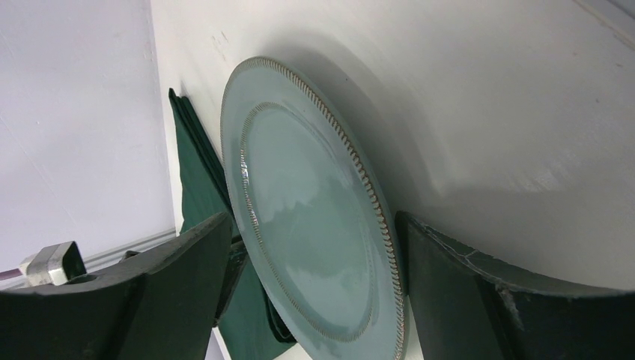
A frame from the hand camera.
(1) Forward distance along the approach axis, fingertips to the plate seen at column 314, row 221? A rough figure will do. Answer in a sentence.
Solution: Along where the gripper points, the separation between its tips and the plate is 29 mm.
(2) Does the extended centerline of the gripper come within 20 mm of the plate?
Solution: no
